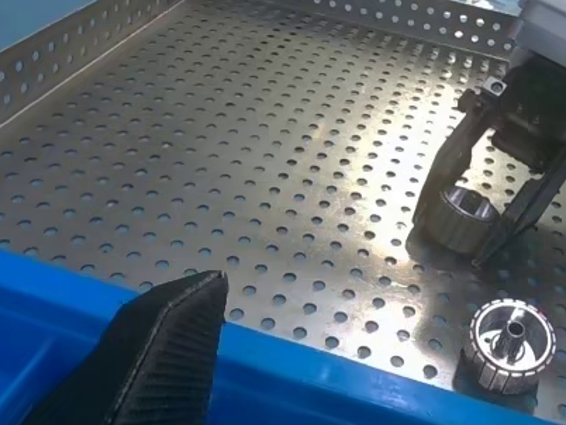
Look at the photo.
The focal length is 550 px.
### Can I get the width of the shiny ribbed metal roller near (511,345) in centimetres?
roughly 3.5 cm

